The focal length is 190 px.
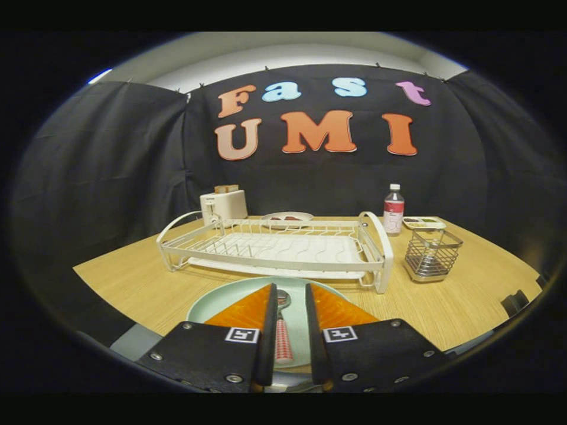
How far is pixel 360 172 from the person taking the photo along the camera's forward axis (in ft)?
2.615

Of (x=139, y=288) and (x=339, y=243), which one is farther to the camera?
(x=339, y=243)

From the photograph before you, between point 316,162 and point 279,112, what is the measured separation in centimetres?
34.6

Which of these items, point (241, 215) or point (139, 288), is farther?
point (241, 215)

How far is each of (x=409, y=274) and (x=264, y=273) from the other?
290 mm

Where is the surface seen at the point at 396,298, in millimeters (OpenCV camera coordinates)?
(185, 158, 246)

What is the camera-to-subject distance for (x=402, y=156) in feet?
2.379

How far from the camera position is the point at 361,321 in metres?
0.081

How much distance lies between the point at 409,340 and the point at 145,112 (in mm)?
1324

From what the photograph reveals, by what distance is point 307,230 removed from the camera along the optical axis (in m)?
0.644

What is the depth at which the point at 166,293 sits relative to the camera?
0.989 ft

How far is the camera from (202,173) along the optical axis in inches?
40.52

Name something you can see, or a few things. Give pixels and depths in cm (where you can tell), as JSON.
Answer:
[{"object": "wooden table", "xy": [137, 283], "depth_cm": 32.8}, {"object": "shallow tray", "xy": [424, 222], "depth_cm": 57.9}, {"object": "single spoon", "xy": [283, 330]}]

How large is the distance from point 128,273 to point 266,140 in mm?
846

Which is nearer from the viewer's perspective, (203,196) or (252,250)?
(252,250)

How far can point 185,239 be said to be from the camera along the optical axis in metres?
0.428

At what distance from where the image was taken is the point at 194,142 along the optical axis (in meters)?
1.000

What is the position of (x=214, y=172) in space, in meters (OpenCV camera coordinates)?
(-0.383, -0.260, 1.005)
